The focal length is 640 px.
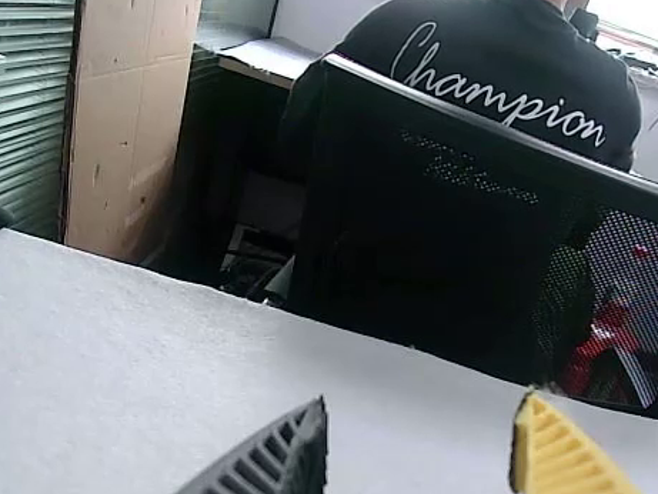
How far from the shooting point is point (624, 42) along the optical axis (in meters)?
2.345

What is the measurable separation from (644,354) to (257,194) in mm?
1673

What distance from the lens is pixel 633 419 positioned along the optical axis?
0.494m

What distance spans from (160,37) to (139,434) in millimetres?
1011

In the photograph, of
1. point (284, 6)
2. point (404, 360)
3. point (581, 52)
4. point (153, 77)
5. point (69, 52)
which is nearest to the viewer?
point (404, 360)

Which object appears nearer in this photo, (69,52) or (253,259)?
(69,52)

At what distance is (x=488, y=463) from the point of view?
403 millimetres

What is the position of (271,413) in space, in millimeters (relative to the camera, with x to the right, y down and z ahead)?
(-35, 103, 397)

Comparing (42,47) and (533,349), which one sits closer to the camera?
(533,349)

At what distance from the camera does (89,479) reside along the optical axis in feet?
1.050

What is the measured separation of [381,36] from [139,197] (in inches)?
27.44

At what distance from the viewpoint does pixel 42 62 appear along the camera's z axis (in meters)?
0.927

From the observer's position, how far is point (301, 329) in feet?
1.623

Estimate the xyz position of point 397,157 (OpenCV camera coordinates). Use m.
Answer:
(0.055, -0.071, 0.512)

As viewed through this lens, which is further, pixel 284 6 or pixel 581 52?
pixel 284 6

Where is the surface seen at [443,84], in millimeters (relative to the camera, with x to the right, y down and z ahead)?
(144, -203, 810)

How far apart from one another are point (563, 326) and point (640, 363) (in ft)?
0.309

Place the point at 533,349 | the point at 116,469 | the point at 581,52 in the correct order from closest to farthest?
1. the point at 116,469
2. the point at 533,349
3. the point at 581,52

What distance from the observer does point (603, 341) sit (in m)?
0.571

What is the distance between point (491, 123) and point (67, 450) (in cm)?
34.0

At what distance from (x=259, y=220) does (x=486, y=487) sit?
184.3cm

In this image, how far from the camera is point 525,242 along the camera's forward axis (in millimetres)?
515

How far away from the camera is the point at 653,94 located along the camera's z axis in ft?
6.905
